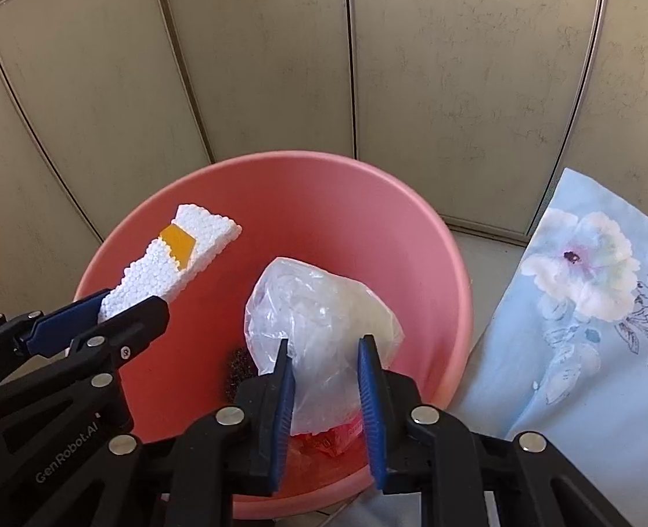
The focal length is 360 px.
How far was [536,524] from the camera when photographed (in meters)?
0.044

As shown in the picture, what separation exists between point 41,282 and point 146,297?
0.498 metres

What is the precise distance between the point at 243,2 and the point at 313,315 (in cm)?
62.7

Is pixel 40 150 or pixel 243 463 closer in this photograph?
pixel 243 463

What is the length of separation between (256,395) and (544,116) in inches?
24.48

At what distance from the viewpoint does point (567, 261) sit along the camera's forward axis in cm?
16.9

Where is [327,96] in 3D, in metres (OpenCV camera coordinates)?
(0.007, -0.311, 0.619)

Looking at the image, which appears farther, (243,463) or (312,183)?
(312,183)

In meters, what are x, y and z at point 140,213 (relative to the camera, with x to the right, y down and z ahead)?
(-0.126, -0.034, 0.221)

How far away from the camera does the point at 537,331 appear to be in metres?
0.148

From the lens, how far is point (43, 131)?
0.398m

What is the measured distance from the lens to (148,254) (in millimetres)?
164

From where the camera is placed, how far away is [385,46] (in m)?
0.501

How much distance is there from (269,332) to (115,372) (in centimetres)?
5.7

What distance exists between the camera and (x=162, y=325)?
151mm

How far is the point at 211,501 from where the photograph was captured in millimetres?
52

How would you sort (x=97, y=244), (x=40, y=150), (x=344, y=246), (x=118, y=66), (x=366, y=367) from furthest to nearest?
(x=97, y=244) → (x=118, y=66) → (x=40, y=150) → (x=344, y=246) → (x=366, y=367)

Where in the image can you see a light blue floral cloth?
(644,337)
